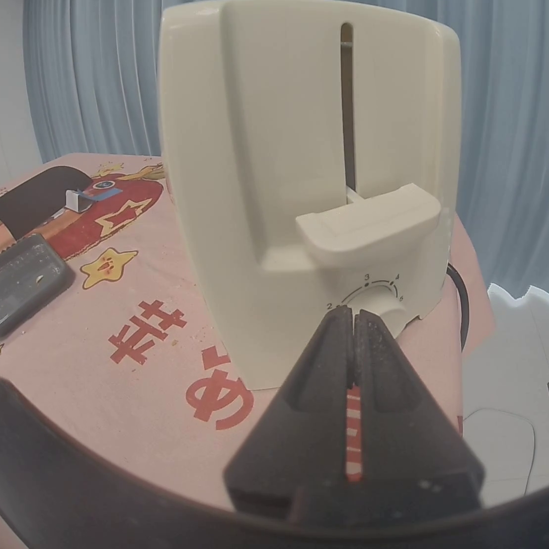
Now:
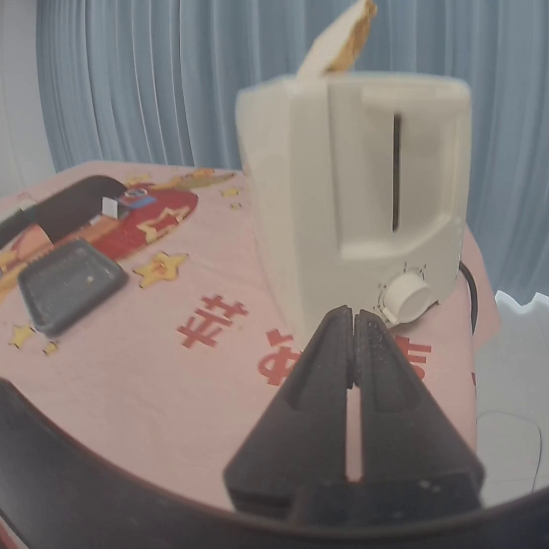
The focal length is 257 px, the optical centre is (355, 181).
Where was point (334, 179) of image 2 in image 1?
[228, 148]
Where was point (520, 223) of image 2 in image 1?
[514, 214]
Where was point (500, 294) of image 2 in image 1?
[493, 286]
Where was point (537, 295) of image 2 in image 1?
[531, 288]
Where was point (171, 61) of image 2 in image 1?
[153, 49]
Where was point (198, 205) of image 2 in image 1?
[161, 196]
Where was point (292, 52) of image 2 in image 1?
hidden
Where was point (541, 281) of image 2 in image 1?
[536, 274]
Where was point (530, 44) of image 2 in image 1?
[526, 27]
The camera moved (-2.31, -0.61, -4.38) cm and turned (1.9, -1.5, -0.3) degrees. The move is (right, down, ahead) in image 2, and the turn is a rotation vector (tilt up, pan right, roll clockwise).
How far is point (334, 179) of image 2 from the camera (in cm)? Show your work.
Same point in image 1: (228, 148)
Lens distortion: too large to triangulate
Depth by eye ≈ 10.8 cm
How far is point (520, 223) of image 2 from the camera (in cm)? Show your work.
Same point in image 1: (514, 214)
Lens distortion: too large to triangulate
Depth by eye ≈ 90.3 cm
